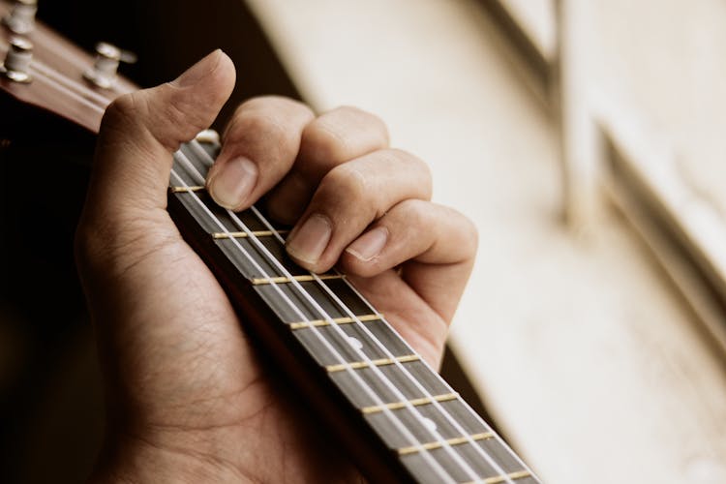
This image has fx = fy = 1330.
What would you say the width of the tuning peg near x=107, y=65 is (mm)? around 12 millimeters
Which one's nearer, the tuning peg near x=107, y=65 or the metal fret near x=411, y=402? the metal fret
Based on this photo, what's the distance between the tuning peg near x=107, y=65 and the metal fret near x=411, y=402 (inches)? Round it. around 8 inches
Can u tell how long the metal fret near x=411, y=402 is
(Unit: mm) around 35 millimeters
